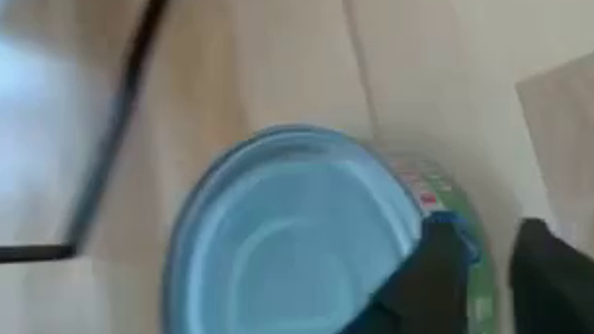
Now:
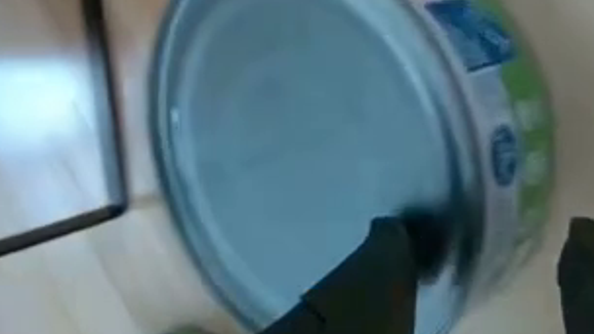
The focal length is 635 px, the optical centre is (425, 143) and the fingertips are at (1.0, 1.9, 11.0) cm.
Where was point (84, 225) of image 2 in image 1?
[27, 259]
